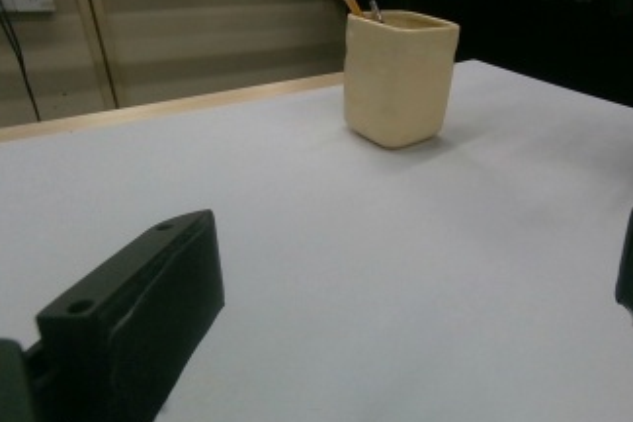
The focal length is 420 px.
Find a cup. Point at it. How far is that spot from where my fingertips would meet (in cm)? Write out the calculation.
Where the fingertips would meet: at (416, 222), depth ≈ 11.2 cm
Cup: at (399, 81), depth ≈ 36.0 cm
Forward = object depth - fingertip depth = 36.0 - 11.2 = 24.8 cm
Right of the fingertips ≈ 1.0 cm
Down from the fingertips ≈ -10.5 cm
Distance = √(forward² + right² + down²) = √(24.8² + 1.0² + (-10.5)²) = 26.9 cm
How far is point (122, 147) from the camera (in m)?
0.361
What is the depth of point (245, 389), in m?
0.185
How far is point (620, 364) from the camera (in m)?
0.214
